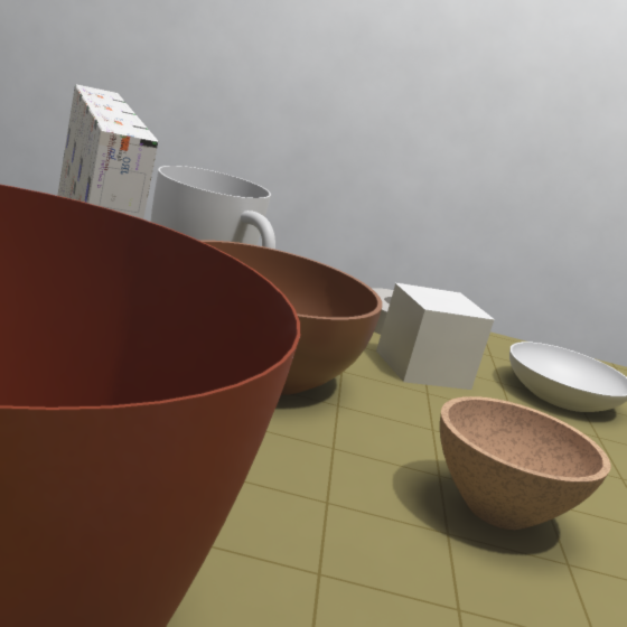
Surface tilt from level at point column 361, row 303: 86 deg
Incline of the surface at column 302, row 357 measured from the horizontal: 76 deg
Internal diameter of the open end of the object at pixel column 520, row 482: 77 mm
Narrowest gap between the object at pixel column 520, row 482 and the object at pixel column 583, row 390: 130 mm
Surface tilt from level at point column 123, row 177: 90 deg
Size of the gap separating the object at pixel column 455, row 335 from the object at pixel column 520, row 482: 113 mm
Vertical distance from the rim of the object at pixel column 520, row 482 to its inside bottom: 39 mm
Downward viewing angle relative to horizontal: 17 deg
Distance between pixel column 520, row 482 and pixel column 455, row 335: 199 mm
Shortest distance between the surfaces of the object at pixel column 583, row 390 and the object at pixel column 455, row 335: 33 mm
